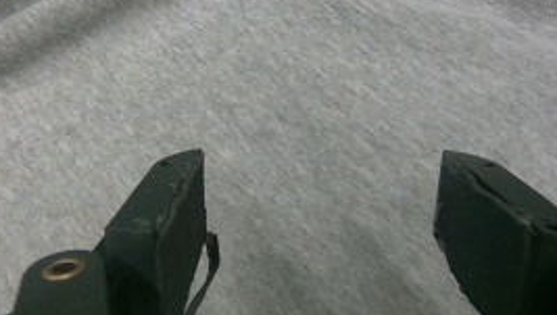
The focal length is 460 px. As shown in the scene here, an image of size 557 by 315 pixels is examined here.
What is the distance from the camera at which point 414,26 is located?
6.35 inches

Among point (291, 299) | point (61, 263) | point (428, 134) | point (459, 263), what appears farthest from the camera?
point (428, 134)

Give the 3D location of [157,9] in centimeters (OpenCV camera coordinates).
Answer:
(-4.6, -5.7, 17.4)

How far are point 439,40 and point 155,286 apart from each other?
13.2 cm

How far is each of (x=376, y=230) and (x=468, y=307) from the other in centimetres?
3.0

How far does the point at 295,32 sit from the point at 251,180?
61mm

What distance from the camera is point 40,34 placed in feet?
0.557

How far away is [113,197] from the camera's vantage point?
0.138 m

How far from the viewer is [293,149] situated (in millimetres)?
141

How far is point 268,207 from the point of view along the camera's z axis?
0.132 m

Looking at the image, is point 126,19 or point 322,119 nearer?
point 322,119

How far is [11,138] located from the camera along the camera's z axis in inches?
5.92

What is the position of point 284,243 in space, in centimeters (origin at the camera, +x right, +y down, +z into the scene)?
(0.2, 2.4, 12.7)

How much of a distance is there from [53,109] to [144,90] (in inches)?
1.25

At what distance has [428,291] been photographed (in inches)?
4.68

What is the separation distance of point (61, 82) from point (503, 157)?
0.149 m

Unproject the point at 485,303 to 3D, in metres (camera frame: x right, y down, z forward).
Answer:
(0.036, 0.026, 0.079)

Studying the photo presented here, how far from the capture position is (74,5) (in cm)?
17.5

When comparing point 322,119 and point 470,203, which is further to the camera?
point 322,119

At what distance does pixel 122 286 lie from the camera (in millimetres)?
67

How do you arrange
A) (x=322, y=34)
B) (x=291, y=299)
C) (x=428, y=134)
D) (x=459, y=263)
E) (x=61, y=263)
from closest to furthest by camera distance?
1. (x=61, y=263)
2. (x=459, y=263)
3. (x=291, y=299)
4. (x=428, y=134)
5. (x=322, y=34)

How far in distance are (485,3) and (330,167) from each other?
88 millimetres

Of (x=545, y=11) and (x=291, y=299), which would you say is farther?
(x=545, y=11)
